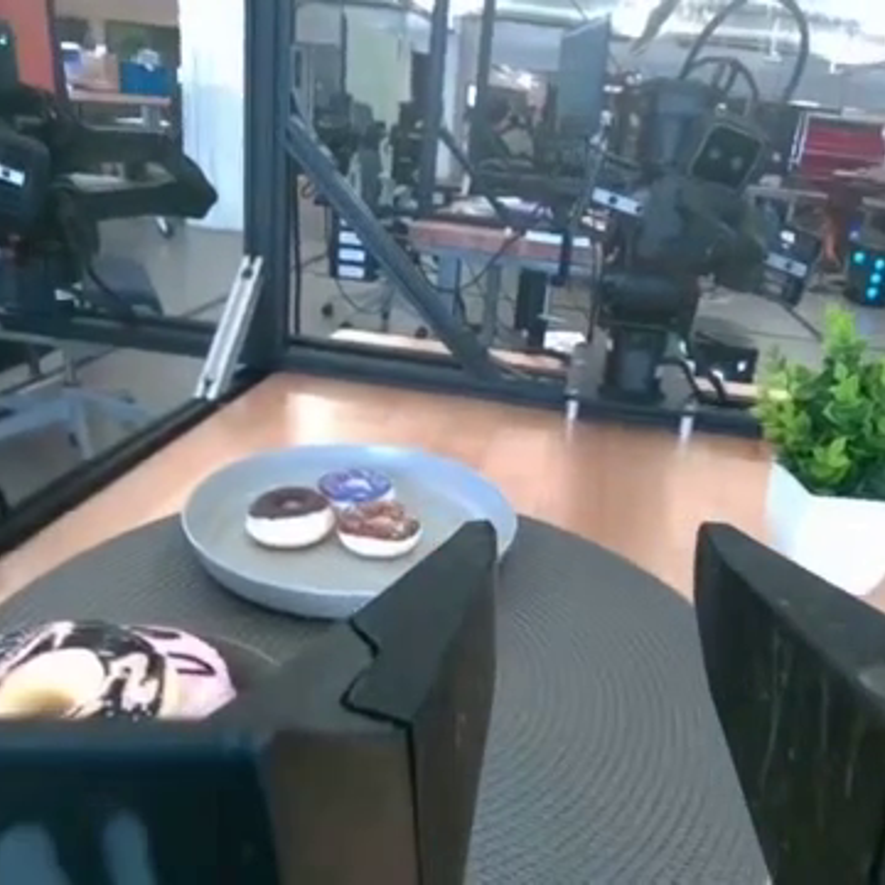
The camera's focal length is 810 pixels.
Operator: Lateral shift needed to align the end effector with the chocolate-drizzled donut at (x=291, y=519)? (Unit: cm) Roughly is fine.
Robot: 13 to the left
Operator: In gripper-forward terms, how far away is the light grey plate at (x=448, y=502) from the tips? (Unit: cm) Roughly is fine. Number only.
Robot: 38
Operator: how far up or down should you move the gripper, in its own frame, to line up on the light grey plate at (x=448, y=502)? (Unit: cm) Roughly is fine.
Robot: 17 down
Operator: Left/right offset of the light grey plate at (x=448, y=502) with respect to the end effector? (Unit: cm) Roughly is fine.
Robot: 5 to the left
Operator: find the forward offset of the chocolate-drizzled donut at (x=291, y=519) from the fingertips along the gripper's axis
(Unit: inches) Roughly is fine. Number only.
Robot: 12
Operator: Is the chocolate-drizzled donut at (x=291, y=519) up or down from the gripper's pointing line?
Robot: down
